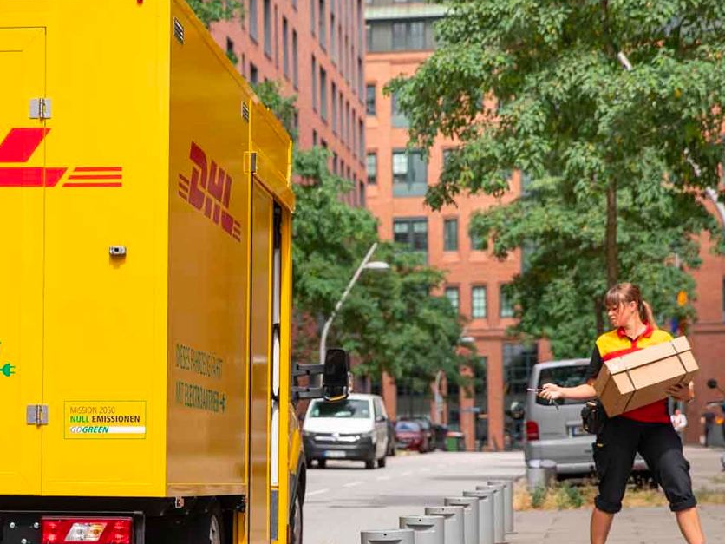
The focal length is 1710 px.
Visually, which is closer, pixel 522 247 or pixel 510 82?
pixel 510 82

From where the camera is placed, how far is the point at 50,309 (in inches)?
282

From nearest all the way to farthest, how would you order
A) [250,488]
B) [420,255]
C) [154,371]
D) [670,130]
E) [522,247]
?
[154,371], [250,488], [670,130], [522,247], [420,255]

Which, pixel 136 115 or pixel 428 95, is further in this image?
pixel 428 95

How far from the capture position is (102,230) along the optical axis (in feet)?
23.5

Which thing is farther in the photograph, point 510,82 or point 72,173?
point 510,82

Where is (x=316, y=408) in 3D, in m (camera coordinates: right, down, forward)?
(-1.06, 3.11, 38.92)

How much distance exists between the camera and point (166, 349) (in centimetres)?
709

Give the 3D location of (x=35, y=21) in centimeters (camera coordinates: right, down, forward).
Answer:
(-140, -107, 734)

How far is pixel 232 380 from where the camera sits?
28.1 ft

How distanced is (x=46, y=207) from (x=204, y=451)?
1.38 m

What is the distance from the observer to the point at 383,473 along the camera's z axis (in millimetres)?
35850

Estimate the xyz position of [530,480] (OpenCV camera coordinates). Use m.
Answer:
(2.01, 2.49, 20.36)

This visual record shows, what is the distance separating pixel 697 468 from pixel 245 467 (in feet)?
94.7

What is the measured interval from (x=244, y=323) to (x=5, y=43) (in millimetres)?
2210

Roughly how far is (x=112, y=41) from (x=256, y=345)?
2491 millimetres

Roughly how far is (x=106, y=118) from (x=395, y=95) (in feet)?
49.7

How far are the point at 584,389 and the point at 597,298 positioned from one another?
94.9 ft

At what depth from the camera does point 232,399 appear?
8.52 meters

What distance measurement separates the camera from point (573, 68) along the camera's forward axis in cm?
2005

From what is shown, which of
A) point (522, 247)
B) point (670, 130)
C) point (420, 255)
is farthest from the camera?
point (420, 255)

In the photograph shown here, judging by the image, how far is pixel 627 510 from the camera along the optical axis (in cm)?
1825

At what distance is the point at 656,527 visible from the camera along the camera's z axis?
15424 mm
